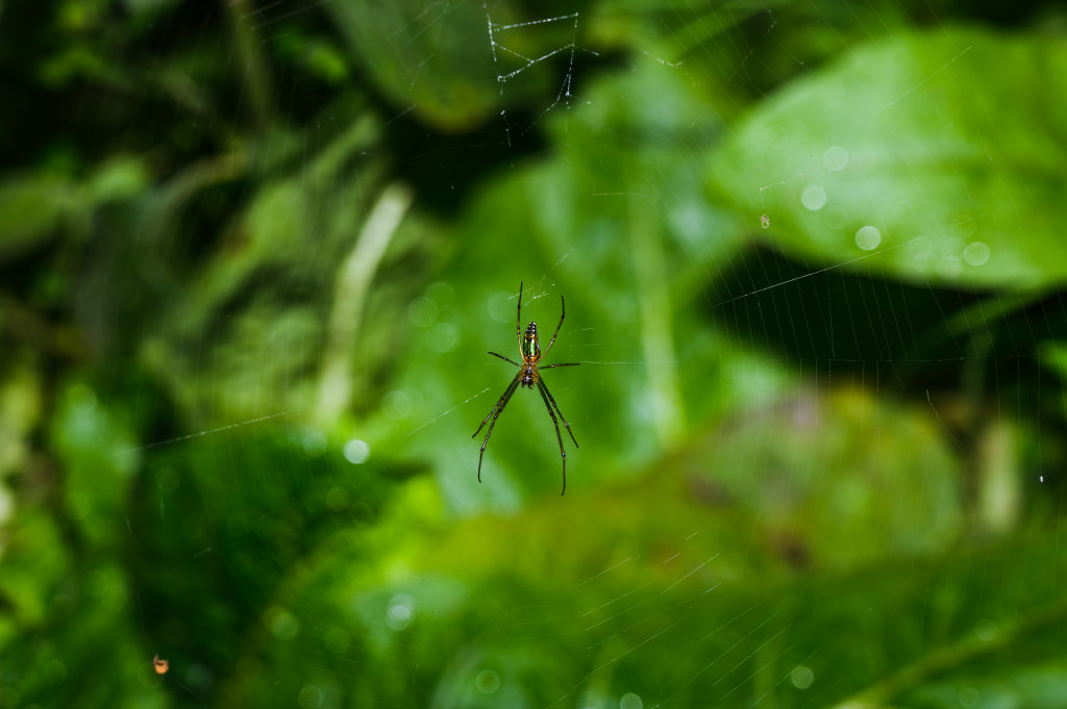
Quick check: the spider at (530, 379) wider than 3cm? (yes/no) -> no
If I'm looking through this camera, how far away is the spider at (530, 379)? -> 7in
